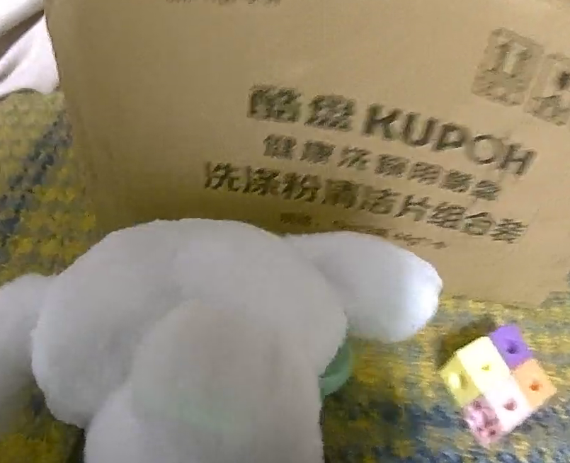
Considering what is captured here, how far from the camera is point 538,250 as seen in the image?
0.18 meters

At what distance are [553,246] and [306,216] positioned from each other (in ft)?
0.38

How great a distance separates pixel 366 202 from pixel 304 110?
0.152 feet

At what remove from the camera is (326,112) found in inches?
5.55

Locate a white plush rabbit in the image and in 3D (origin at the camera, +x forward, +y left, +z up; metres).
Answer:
[190, 357], at (0.079, 0.018, -0.024)

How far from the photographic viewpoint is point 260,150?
0.15 metres

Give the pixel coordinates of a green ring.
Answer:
(338, 372)

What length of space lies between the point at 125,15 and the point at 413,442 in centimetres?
18.2

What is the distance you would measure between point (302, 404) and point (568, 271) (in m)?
0.17

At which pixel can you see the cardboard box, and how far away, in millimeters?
[331,117], 142 millimeters

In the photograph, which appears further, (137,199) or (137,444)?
(137,199)

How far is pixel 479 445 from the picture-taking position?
156 mm

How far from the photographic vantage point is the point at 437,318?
0.655ft

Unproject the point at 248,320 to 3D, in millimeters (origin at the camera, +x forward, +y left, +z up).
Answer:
(91, 8, -19)

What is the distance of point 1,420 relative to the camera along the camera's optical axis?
9.8cm

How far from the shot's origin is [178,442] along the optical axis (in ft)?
0.24

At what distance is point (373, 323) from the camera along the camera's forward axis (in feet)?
0.43

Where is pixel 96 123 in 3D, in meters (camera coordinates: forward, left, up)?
(0.146, 0.066, 0.042)

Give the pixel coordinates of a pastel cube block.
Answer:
(501, 393)

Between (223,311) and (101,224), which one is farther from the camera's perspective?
(101,224)

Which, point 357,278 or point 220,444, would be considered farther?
point 357,278
